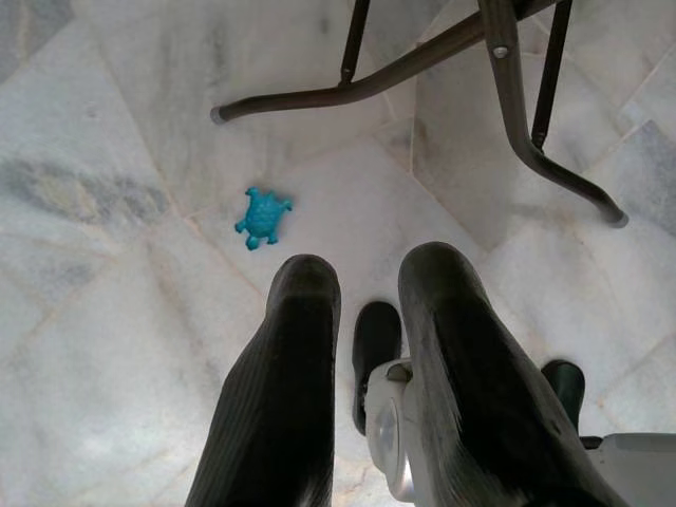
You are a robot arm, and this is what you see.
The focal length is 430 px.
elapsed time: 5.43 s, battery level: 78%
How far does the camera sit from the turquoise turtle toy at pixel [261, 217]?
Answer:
Depth: 25.4 inches.
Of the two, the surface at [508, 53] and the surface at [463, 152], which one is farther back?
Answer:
The surface at [463, 152], by depth.
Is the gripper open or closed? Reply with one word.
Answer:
Open
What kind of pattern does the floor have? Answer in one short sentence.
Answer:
The floor has a marbled stone pattern with grey veins.
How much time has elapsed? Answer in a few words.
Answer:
5.43 s
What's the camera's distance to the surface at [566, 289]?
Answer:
Estimated at 25.7 inches.
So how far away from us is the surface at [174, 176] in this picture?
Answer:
Close to 25.7 inches.
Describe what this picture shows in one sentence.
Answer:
A robot's dark gripper fingers point down at a pale marble floor where a small turquoise turtle toy lies near the metal legs of a piece of furniture.
